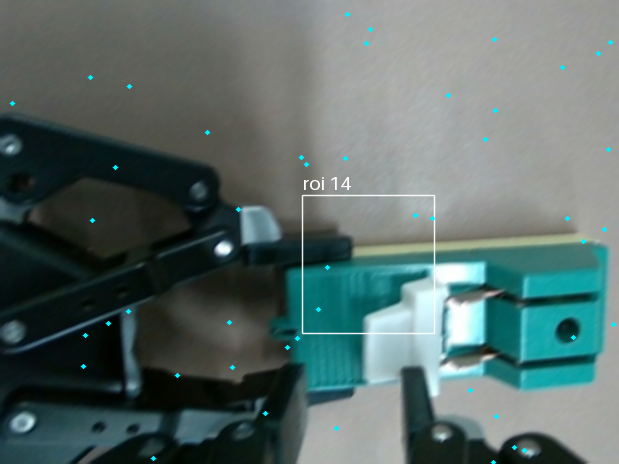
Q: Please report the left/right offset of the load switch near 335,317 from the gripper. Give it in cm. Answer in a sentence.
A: In the left-right direction, the load switch near 335,317 is displaced from the claw by 0.5 cm left.
